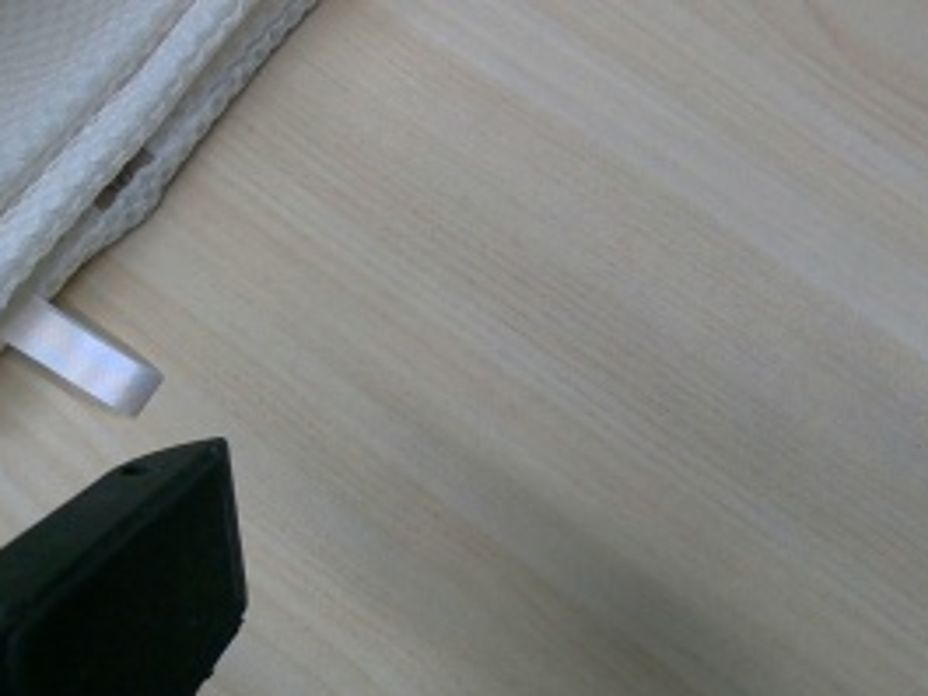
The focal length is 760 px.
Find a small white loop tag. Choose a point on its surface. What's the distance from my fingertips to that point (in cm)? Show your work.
Where the fingertips would meet: pixel (601, 463), depth ≈ 11.2 cm
Small white loop tag: pixel (82, 358), depth ≈ 15.7 cm
Ahead = object depth - fingertip depth = 15.7 - 11.2 = 4.5 cm
Right of the fingertips ≈ -10.4 cm
Down from the fingertips ≈ -1.9 cm
Straight-line distance = √(ahead² + right² + down²) = √(4.5² + (-10.4)² + (-1.9)²) = 11.5 cm
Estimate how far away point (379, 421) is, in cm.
15.5
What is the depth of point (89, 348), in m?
0.157
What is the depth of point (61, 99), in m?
0.154
